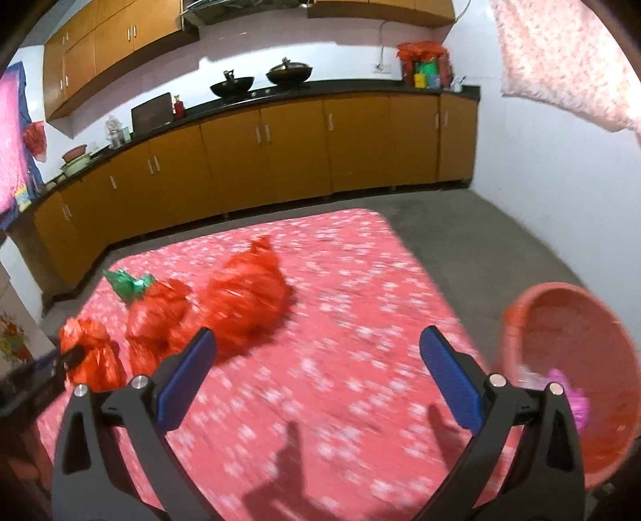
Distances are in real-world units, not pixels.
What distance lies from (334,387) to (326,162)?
58.06 inches

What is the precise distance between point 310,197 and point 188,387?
5.457ft

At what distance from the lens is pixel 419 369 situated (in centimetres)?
17.8

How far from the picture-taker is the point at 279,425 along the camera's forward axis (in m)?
0.153

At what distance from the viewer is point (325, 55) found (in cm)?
143.1

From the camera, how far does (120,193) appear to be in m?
1.297

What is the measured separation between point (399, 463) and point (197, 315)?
0.642ft

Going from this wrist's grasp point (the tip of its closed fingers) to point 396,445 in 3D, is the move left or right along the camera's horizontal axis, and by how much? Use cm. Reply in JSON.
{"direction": "right", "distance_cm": 5.3}

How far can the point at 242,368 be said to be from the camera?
198 mm

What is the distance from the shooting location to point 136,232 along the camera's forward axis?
1503 mm

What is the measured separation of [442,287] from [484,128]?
133.9 cm

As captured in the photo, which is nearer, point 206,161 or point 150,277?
point 150,277

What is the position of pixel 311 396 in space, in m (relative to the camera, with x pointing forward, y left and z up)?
(0.172, 0.006, -0.106)

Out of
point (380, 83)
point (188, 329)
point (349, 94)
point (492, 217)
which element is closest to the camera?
point (188, 329)

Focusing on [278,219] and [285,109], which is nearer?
[285,109]

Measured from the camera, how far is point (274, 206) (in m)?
1.655

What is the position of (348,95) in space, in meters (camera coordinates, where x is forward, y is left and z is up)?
(1.220, -0.173, 0.983)

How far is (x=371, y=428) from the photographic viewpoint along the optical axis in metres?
0.145

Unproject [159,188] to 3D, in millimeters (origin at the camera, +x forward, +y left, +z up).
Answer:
(1357, 1079, 491)

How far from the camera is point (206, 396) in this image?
0.567 feet

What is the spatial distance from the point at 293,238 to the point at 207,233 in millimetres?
1331

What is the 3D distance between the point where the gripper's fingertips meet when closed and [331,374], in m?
0.081

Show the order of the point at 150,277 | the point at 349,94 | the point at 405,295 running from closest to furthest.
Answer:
1. the point at 405,295
2. the point at 150,277
3. the point at 349,94

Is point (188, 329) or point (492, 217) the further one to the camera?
point (492, 217)

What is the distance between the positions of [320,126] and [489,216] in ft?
4.056

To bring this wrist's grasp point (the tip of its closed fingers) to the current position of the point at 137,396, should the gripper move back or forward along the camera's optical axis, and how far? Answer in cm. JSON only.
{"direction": "back", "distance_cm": 7.7}

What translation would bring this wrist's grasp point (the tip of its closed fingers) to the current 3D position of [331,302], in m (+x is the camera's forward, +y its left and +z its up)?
(0.124, -0.012, -0.007)
